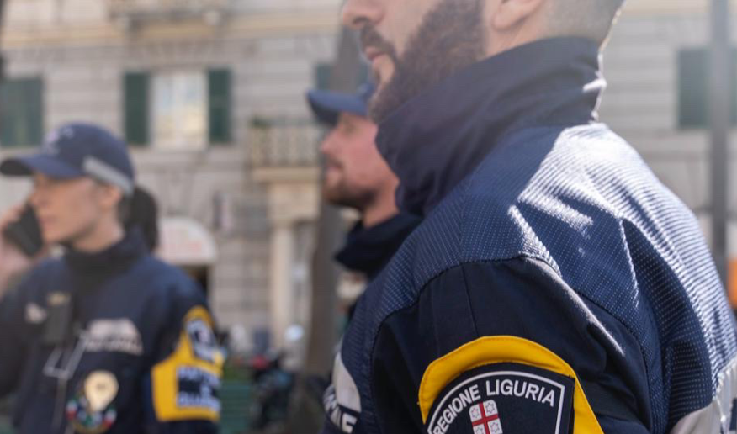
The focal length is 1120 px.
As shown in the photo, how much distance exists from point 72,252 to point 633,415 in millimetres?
2229

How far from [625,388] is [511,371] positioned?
0.12m

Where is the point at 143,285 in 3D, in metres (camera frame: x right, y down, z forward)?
(-0.60, 0.18, 2.96)

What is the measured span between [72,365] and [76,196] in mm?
514

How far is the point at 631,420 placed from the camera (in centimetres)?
108

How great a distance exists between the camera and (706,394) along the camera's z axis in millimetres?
1273

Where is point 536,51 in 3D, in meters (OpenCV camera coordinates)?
(0.20, -0.19, 1.35)

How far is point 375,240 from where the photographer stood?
8.45ft

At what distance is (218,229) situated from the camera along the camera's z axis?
20768 millimetres

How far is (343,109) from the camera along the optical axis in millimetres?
3051

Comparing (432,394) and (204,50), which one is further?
(204,50)

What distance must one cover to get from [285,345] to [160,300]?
16850mm

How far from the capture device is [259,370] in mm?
13319

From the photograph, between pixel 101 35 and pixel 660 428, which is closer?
pixel 660 428

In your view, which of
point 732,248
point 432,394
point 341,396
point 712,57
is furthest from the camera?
point 732,248

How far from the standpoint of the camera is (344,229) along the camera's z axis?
10.5 m

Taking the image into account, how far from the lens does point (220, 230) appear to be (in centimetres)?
2077

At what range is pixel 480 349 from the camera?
106 centimetres

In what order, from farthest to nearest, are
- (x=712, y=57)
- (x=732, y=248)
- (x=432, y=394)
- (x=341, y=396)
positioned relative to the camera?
(x=732, y=248) → (x=712, y=57) → (x=341, y=396) → (x=432, y=394)

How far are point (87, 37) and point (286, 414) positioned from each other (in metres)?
12.4

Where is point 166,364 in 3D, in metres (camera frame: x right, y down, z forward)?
(-0.53, 0.38, 2.87)

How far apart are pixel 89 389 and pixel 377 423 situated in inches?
67.6
